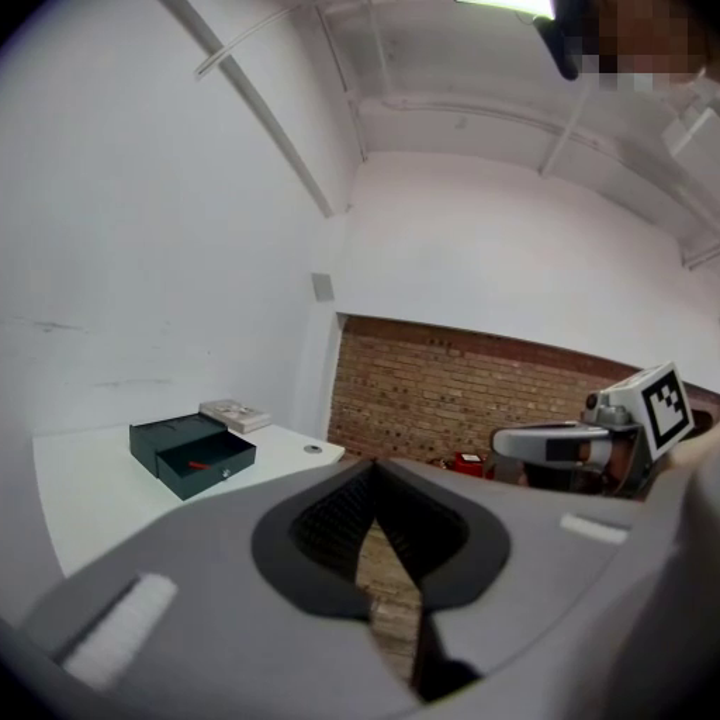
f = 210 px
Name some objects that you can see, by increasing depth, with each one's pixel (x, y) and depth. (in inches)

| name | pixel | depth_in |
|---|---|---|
| white book | [239, 418] | 28.4 |
| red box | [470, 468] | 47.2 |

